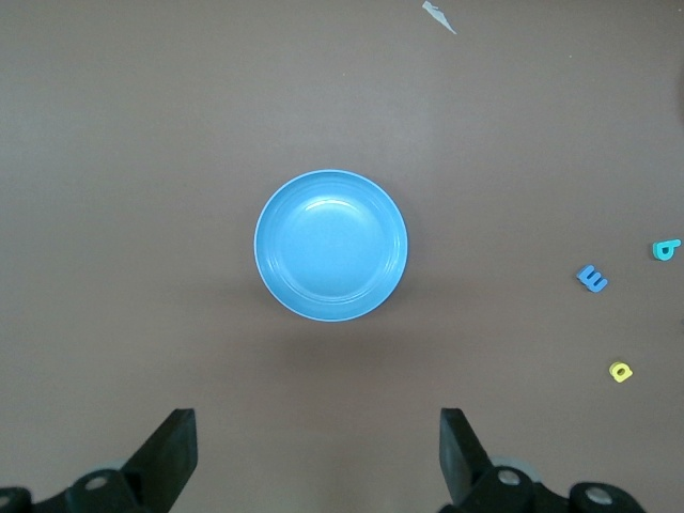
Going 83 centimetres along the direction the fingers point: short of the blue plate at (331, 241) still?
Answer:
no
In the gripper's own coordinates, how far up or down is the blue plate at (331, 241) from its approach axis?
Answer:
5.5 centimetres up
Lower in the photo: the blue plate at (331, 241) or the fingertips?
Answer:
the fingertips
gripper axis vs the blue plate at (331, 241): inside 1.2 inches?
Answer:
no
